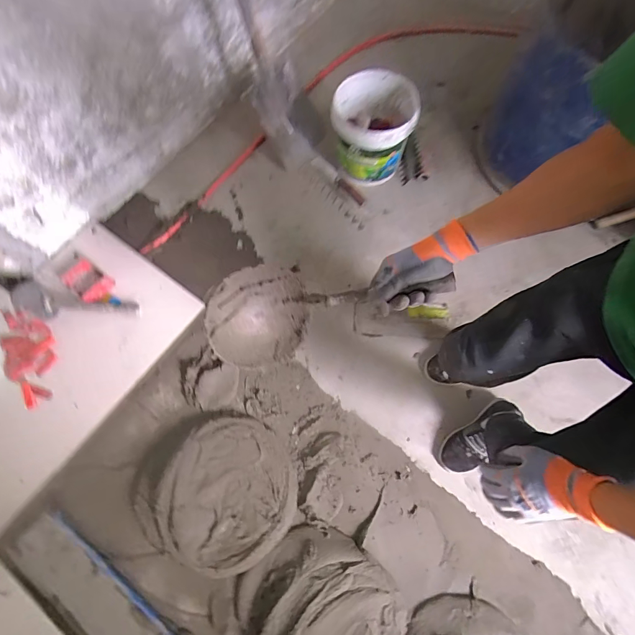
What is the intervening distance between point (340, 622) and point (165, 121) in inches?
56.09

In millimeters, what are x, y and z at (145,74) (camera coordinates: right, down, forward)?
(-471, -666, 1026)

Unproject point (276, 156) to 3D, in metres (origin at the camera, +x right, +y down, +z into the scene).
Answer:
(-0.140, -0.543, 1.263)

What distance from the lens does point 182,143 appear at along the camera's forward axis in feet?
4.184

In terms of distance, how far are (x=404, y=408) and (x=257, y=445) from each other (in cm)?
40.5

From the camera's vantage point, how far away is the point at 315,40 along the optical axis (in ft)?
4.925

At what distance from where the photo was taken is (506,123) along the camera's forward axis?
3.347 feet

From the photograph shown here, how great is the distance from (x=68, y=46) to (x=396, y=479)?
1.293 meters

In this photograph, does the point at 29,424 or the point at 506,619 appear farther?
the point at 29,424

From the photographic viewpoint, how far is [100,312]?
3.440 ft

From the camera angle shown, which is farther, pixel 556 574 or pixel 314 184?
pixel 314 184

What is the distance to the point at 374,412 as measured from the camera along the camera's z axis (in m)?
1.019

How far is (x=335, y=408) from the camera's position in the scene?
102.4 cm

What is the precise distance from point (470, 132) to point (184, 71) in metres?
0.927

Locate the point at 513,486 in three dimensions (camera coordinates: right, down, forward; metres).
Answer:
(0.265, 0.228, 0.506)

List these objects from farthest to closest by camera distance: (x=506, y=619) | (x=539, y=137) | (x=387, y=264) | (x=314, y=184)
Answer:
(x=314, y=184) → (x=539, y=137) → (x=506, y=619) → (x=387, y=264)

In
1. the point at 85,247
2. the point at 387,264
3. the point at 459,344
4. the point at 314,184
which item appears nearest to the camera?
the point at 387,264

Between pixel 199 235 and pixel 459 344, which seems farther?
pixel 199 235

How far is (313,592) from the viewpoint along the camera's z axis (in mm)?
845

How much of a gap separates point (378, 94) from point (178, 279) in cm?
82.3

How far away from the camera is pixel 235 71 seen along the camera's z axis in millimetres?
1287

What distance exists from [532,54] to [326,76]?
0.683 metres

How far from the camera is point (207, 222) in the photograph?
1.211 meters
